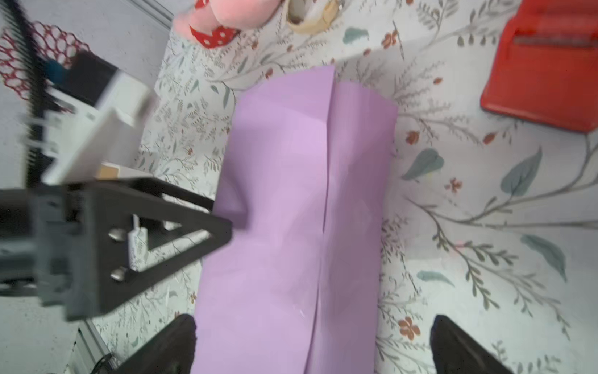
How far are the point at (276, 268) and the point at (429, 253) from each other in m? Number only.
Answer:
0.111
Compute the depth of the point at (378, 110) in camera coordinates. Answer in m. Number only.
Answer:
0.166
Do you think the point at (541, 300) or the point at (429, 253) is closer to the camera?
Answer:
point at (541, 300)
the depth at the point at (203, 242) in m? Number only.
Answer:
0.165
What's the depth of the point at (265, 244) in this frame in m? Number only.
Answer:
0.171
What depth would a depth sensor at the camera report for the point at (276, 268) in m? Number only.
Answer:
0.161
